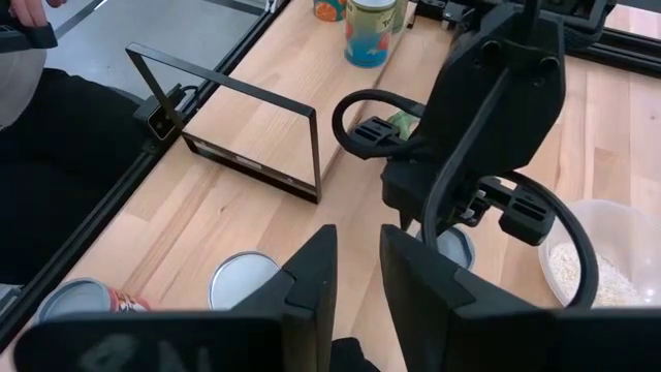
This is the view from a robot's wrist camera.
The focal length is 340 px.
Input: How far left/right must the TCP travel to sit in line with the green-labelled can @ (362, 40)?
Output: Right by 0.034 meters
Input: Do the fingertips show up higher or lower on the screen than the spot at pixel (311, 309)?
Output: Higher
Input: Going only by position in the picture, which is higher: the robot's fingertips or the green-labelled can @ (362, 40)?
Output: The green-labelled can @ (362, 40)
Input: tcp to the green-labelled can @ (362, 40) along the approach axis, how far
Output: 0.405 meters
